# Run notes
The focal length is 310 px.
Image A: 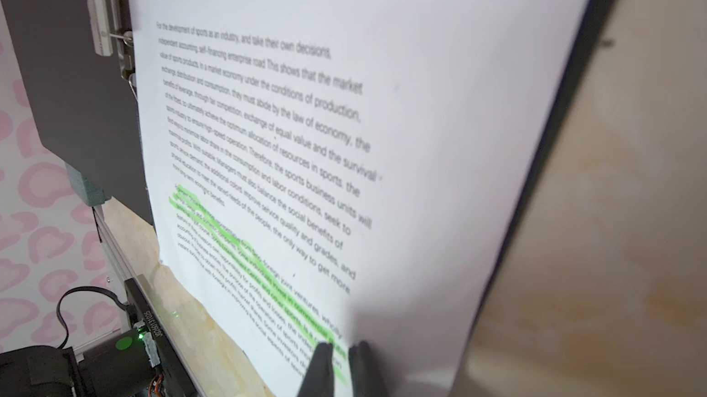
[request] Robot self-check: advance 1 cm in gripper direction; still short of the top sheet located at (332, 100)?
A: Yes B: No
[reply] A
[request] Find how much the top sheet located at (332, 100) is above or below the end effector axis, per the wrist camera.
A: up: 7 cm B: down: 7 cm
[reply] A
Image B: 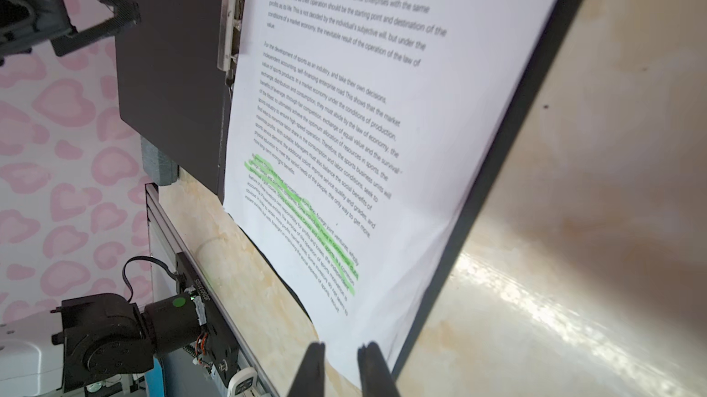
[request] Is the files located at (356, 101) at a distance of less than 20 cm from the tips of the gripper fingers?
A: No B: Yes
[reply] B
